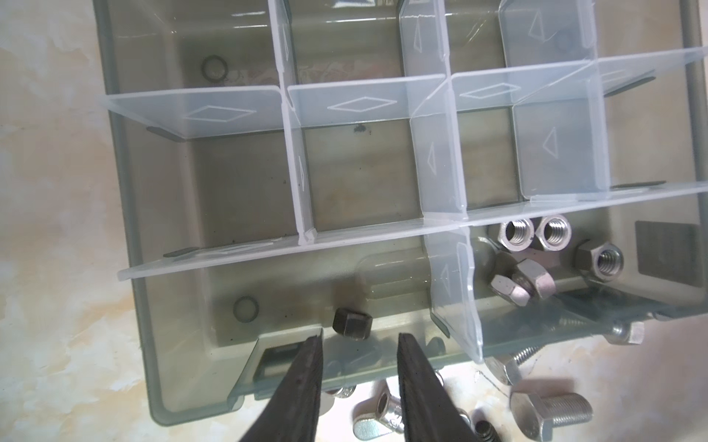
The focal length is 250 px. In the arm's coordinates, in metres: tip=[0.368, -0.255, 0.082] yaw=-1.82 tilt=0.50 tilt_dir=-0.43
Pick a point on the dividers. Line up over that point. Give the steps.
Dividers: pixel (360, 103)
Going straight down, the gripper lands at: (345, 299)
Error right in the picture ≈ 0.006 m
Error up in the picture ≈ 0.105 m
Picture right, in the arm's axes = (cos(yaw), sin(yaw)) = (cos(-1.82), sin(-1.82)) = (-0.247, -0.969)
Picture up, in the arm's axes = (-sin(yaw), cos(yaw)) = (0.969, -0.247)
Move = error right * picture right + error up * picture up = 0.006 * (-0.247, -0.969) + 0.105 * (0.969, -0.247) = (0.100, -0.032) m
Goal = tip + move = (0.368, -0.255) + (0.100, -0.032) = (0.468, -0.287) m
Distance to move = sqrt(0.100^2 + (-0.032)^2) = 0.105 m
Lined up before moving (within 0.02 m)? 0.105 >= 0.02, so no
